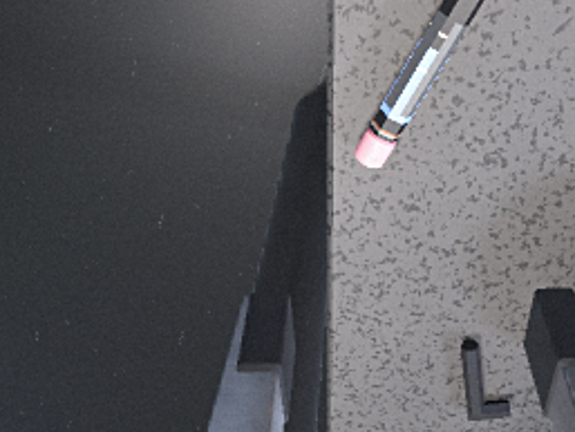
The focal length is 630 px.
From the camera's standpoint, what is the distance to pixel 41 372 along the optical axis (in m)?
1.66

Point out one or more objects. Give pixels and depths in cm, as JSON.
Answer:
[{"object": "hex key", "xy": [475, 388], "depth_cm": 26.0}]

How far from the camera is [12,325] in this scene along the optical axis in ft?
5.17

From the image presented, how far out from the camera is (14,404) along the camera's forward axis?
5.721ft

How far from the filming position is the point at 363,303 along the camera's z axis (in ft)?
0.81
